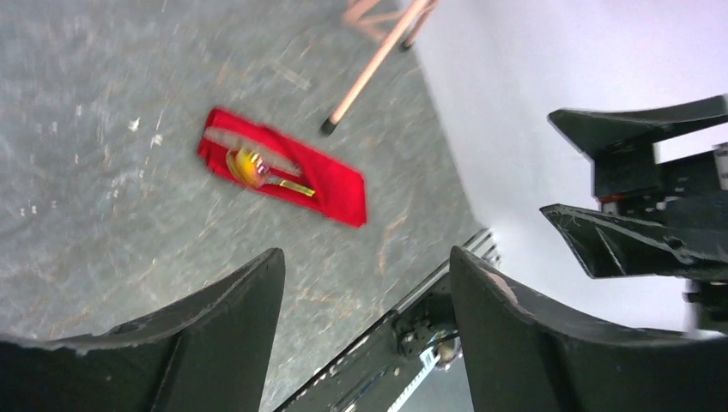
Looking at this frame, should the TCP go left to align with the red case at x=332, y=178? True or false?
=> True
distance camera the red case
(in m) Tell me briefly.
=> About 0.530m.
